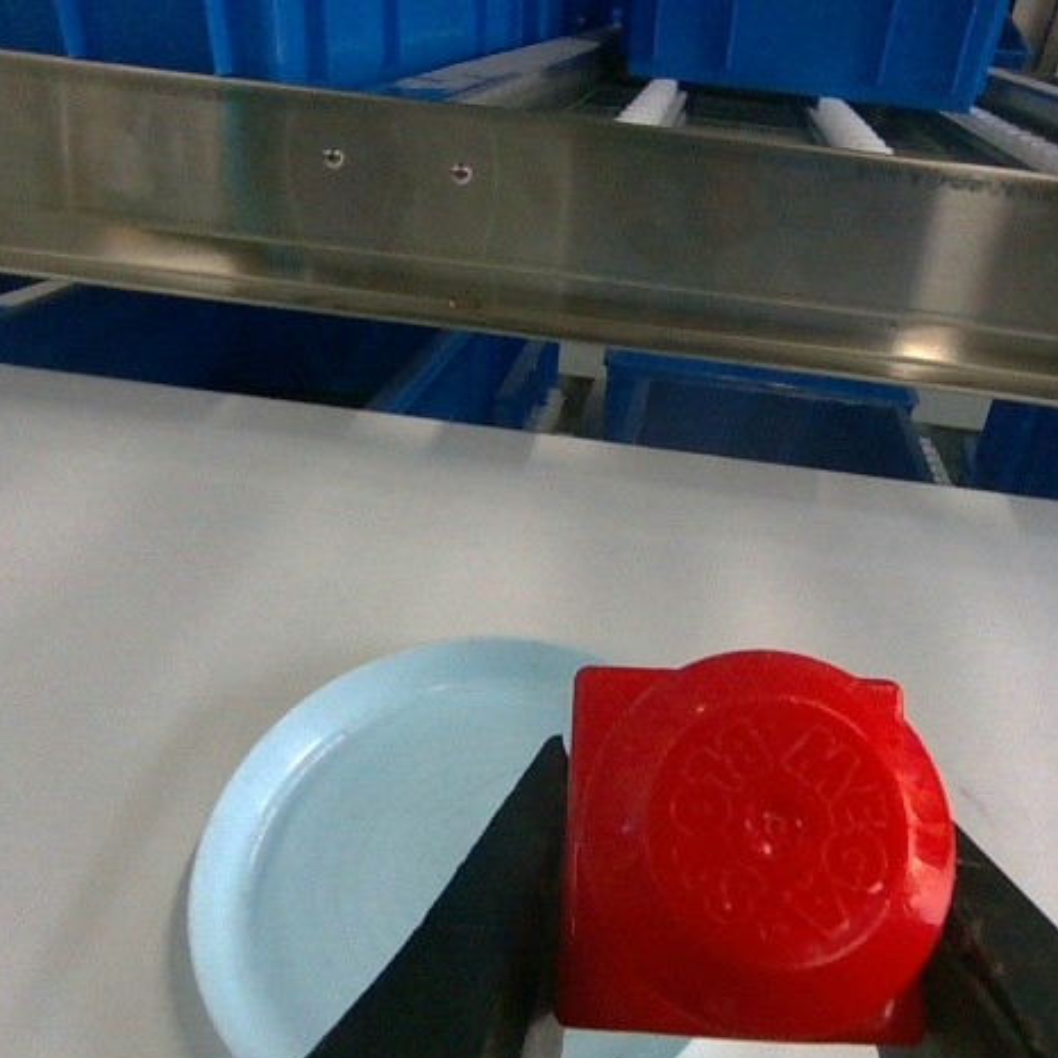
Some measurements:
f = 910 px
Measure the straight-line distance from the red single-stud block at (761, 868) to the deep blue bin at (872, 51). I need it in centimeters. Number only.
89.9
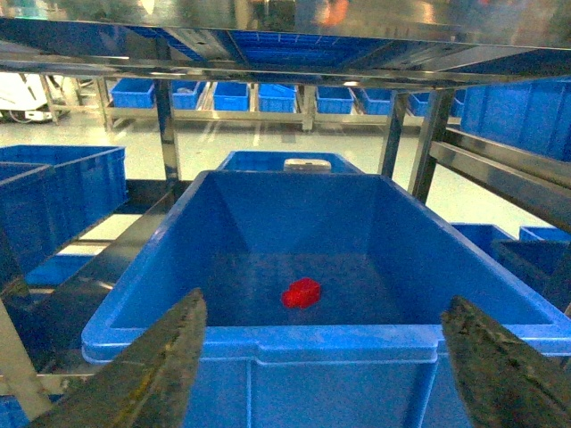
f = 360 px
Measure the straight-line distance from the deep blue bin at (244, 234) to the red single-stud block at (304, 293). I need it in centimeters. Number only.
21.9
